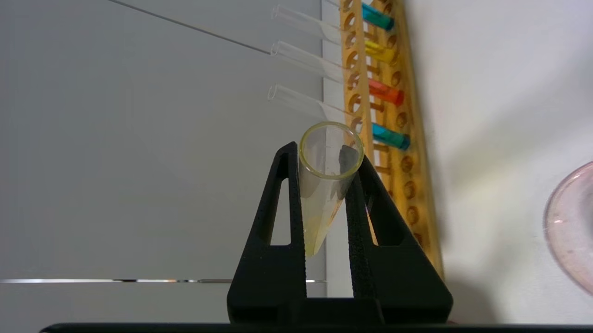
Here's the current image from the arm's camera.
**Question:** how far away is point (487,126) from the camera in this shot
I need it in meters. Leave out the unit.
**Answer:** 0.284

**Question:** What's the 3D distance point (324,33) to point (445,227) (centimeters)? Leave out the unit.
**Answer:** 47.7

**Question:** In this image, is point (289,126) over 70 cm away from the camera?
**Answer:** No

